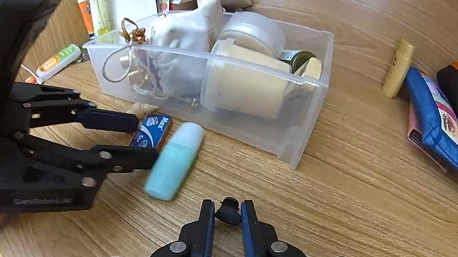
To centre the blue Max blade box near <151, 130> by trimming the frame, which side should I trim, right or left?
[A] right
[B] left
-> [A]
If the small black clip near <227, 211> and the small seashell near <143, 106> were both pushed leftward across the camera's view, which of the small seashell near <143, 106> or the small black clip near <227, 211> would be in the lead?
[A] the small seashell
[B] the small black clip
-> [A]
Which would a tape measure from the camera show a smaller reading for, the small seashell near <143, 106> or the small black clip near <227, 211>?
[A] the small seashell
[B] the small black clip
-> [B]
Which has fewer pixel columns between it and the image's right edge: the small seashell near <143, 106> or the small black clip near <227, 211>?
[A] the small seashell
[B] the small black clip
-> [B]
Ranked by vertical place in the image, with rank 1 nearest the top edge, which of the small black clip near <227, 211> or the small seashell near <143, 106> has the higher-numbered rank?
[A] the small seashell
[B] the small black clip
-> [B]
